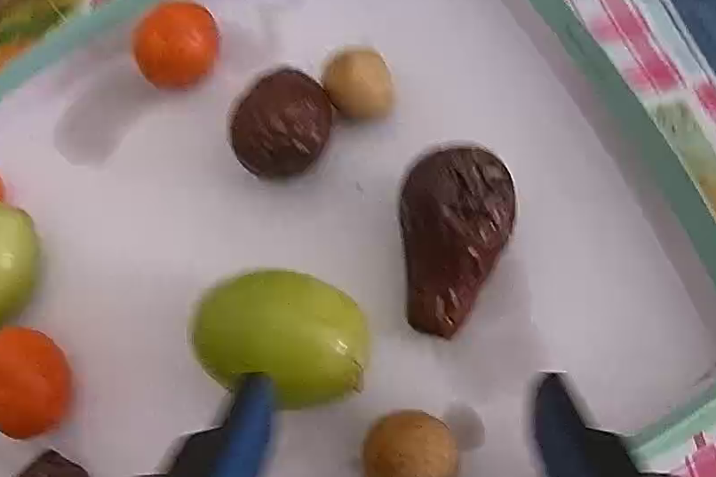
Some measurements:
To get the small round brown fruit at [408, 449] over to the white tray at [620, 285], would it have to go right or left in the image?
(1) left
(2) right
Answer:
2
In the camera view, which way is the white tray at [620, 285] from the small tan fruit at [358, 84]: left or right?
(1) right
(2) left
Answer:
1
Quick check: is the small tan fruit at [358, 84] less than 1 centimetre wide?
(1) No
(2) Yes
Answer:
1
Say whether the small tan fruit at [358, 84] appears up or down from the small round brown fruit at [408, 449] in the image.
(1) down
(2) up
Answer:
2
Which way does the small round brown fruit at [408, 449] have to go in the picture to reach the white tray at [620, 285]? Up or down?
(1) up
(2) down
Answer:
1
